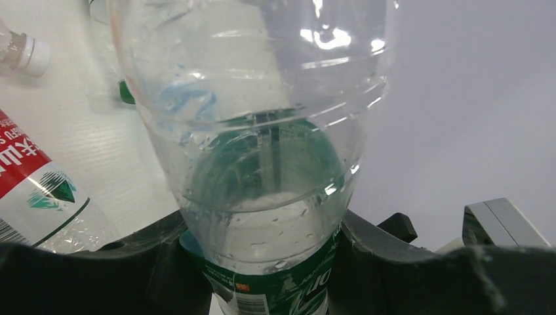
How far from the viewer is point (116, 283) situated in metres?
0.05

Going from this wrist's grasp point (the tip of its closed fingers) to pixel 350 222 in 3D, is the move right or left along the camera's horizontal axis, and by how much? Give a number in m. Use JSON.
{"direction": "right", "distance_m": 0.027}

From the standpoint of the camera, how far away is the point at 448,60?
0.55m

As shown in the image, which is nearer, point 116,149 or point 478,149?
point 116,149

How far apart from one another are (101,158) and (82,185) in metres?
0.03

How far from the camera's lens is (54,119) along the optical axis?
262 millimetres

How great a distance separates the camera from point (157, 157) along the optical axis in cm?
34.7

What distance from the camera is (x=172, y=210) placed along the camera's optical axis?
35.2cm

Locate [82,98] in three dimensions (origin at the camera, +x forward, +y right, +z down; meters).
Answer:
(0.287, -0.203, -0.064)

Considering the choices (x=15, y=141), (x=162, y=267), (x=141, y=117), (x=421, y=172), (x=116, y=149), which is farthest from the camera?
(x=421, y=172)

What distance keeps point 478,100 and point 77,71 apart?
0.65 m

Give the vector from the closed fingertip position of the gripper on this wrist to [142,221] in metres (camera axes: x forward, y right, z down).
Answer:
(0.168, -0.151, 0.052)

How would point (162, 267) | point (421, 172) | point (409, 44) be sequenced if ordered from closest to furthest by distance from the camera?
point (162, 267) < point (409, 44) < point (421, 172)

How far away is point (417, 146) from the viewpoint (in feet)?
2.05

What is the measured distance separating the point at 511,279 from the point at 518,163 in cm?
68.5

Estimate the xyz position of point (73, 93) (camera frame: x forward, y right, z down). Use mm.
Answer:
(280, -207, -67)

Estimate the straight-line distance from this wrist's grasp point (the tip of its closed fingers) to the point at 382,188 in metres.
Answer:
0.60

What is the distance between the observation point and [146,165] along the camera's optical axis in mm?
334

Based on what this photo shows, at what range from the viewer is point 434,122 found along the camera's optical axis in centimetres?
59.5

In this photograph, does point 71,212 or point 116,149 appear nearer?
point 71,212

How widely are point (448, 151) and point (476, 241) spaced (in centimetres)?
50.0

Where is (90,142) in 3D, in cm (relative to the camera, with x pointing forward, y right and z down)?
(28.6, -19.4, -1.9)

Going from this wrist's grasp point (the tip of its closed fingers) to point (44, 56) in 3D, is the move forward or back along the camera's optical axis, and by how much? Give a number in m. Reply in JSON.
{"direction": "forward", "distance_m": 0.076}

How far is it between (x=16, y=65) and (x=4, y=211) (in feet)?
0.38

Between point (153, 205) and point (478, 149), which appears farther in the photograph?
point (478, 149)

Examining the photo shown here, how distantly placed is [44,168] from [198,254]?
7.32 inches

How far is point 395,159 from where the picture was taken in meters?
0.66
